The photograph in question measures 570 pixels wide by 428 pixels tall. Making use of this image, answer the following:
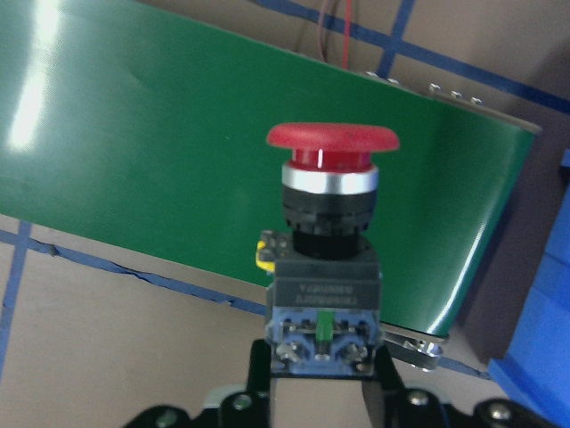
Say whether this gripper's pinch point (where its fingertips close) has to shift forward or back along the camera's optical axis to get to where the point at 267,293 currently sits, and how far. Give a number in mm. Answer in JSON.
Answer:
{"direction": "back", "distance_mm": 25}

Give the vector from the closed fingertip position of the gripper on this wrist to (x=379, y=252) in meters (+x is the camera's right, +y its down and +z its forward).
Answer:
(0.051, -0.032, 0.118)

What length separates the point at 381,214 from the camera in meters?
0.273

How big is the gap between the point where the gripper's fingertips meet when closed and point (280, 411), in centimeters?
25.7

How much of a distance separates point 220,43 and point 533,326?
32.7 centimetres

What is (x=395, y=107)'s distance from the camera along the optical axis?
0.257m

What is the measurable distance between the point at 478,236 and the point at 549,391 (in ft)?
0.449

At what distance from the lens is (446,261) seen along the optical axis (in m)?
0.281

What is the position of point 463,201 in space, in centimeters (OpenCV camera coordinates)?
(11.6, -0.8, 27.1)

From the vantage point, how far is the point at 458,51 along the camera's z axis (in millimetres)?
317

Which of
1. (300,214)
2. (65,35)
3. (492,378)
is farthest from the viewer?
(492,378)

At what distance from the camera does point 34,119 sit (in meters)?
0.255

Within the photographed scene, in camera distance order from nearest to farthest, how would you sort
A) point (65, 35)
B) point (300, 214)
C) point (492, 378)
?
point (300, 214), point (65, 35), point (492, 378)

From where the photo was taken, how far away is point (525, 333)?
350mm

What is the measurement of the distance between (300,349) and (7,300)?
13.12 inches

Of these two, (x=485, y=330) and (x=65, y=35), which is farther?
(x=485, y=330)

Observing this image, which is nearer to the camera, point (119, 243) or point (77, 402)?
point (119, 243)

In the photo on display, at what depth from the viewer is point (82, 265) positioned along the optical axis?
0.349 m

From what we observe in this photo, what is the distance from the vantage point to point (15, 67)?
24.9 centimetres

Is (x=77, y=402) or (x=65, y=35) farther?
(x=77, y=402)

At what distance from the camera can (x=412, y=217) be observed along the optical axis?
273 mm

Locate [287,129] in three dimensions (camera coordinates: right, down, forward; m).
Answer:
(0.000, -0.025, 0.124)

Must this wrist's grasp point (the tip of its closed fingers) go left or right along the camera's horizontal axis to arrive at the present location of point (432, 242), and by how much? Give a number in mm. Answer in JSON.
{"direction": "right", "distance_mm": 86}

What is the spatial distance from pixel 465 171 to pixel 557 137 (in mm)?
126

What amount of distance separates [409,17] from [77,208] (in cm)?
27.2

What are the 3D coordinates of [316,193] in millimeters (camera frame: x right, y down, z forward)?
(9, -6, 119)

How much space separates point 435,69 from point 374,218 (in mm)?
135
